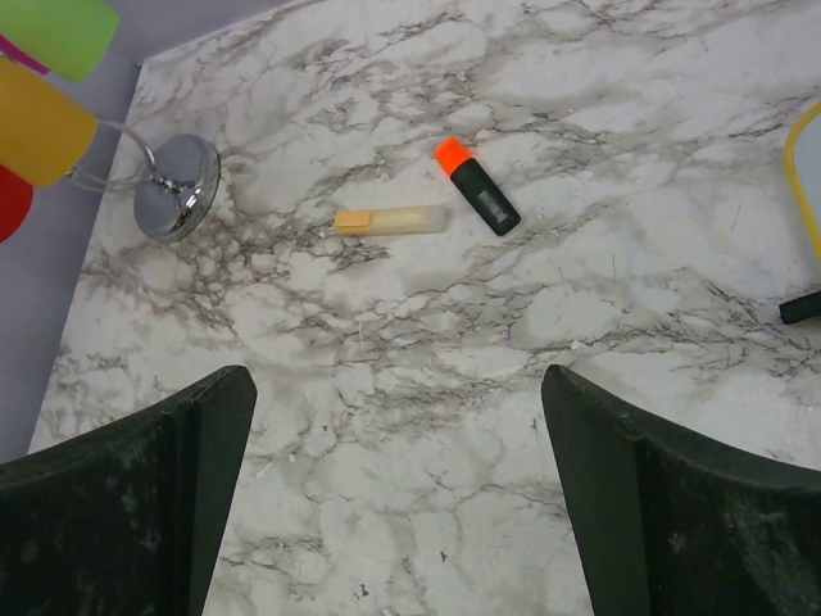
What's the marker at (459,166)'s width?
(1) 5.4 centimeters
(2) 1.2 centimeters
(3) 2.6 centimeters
(3)
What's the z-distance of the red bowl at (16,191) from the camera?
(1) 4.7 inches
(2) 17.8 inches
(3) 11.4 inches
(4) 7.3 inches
(2)
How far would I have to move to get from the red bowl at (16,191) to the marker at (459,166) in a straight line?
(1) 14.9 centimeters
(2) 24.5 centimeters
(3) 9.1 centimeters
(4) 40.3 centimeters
(4)
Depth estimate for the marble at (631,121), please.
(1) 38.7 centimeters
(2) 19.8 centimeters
(1)
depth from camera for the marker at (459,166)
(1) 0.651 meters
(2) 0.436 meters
(2)
